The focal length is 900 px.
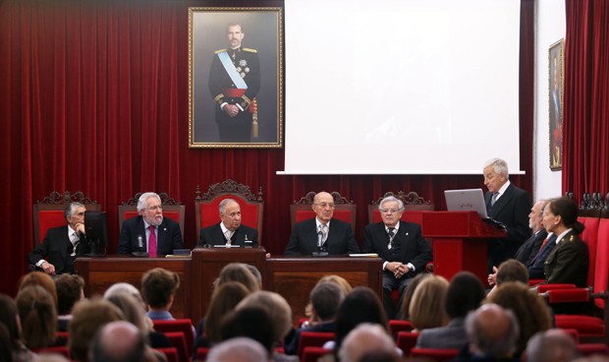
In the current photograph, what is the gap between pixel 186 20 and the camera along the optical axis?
373 inches

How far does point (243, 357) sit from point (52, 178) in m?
7.19

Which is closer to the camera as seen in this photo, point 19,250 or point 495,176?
point 495,176

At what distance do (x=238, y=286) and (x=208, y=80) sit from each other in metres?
5.46

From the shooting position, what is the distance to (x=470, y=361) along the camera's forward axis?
318 cm

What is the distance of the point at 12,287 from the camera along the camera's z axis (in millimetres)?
9352

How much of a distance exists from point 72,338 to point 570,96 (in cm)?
572

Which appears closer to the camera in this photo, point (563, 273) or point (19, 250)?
point (563, 273)

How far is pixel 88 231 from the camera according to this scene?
7496 millimetres

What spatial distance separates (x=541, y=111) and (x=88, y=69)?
4734 millimetres

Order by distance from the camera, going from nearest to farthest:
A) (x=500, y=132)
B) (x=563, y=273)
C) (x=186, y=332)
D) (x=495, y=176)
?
(x=186, y=332)
(x=563, y=273)
(x=495, y=176)
(x=500, y=132)

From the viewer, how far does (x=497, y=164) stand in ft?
25.6

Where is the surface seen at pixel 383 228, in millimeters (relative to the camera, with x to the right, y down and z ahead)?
(749, 451, 8492)

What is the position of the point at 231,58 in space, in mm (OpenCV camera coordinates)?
(-769, -1285, 9414)

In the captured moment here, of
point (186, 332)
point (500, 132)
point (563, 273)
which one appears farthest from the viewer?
point (500, 132)

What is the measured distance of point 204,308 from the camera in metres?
6.94

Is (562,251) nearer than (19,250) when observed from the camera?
Yes

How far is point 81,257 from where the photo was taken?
7.39 metres

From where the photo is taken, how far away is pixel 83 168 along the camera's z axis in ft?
30.8

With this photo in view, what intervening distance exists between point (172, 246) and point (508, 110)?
3.70m

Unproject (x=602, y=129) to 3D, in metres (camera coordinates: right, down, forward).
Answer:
(2.41, -0.42, 7.24)

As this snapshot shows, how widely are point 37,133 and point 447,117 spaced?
4262 mm

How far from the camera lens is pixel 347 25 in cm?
928
